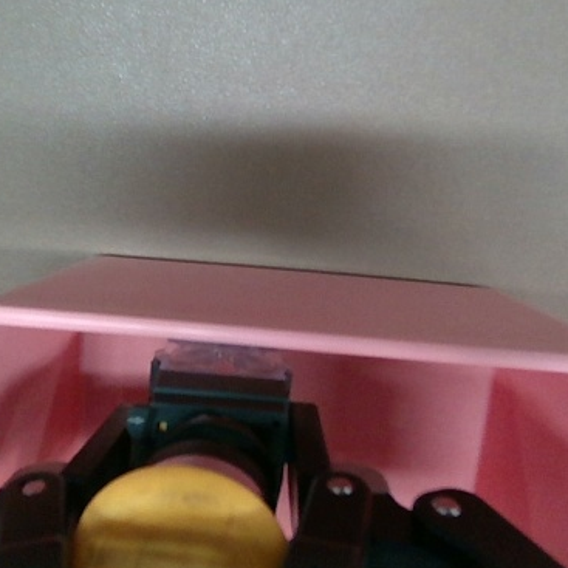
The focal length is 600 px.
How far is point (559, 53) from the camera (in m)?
0.167
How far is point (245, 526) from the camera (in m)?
0.101
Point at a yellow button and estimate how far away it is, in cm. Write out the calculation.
Location: (180, 536)
Edges: (78, 525), (277, 525)
Apparent size = 277 − 78 = 199 px
Actual size ≈ 3.4 cm
Distance from the camera = focal length × actual size ÷ apparent size = 600 × 3.4 ÷ 199 = 10.3 cm
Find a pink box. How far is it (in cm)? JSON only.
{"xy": [284, 311], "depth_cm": 13.1}
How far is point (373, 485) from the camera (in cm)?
12.8
